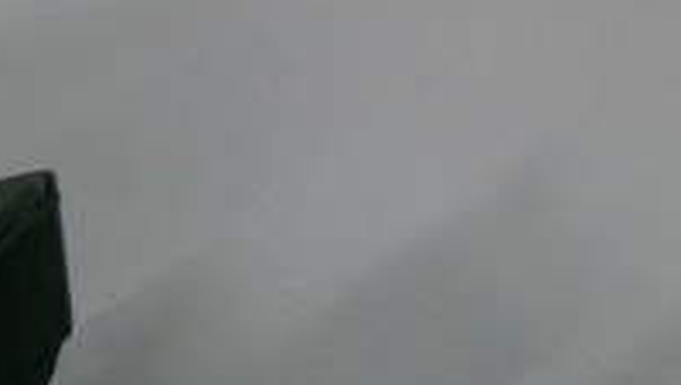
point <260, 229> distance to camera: 13 cm
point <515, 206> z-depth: 14 cm
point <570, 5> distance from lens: 16 cm
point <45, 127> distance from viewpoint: 13 cm
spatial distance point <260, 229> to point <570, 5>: 8 cm
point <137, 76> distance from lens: 14 cm
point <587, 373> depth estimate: 12 cm
